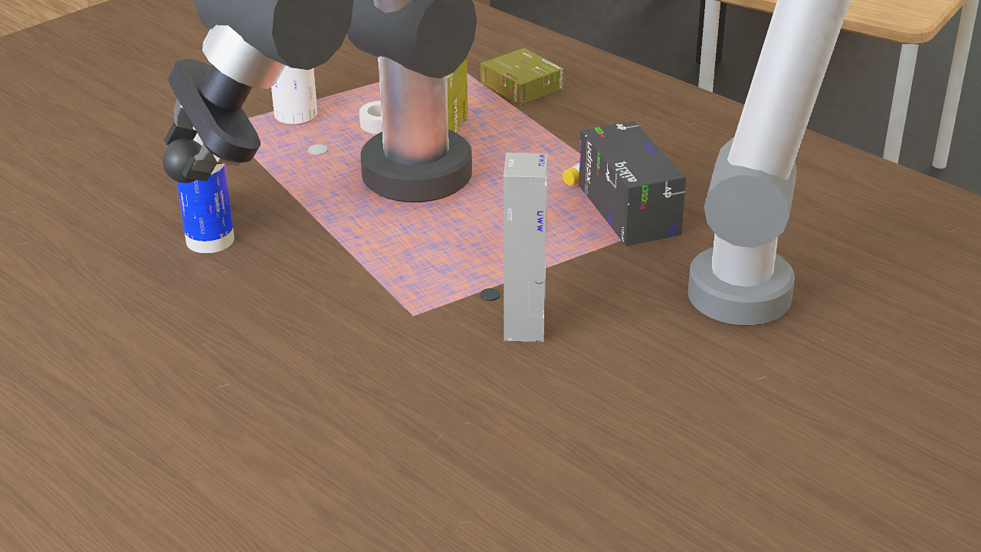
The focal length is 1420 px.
Q1. For this image, determine the depth of the box seen at column 522, row 76. (Unit: feet) Roughly is fine.
A1. I'd estimate 6 ft.

Q2. Depth to the coin seen at column 490, row 294, please. (Unit: feet) Roughly is fine.
A2. I'd say 5 ft.

Q3. Figure out whether pixel column 191, row 18 or the ball seen at column 179, row 158 is nearer the camera.
A3. Pretty sure it's the ball seen at column 179, row 158.

Q4. What is the Euclidean distance between the coin seen at column 490, row 294 and the ball seen at column 179, row 158? (Unit: feet) Roughly is fine.
A4. 1 ft

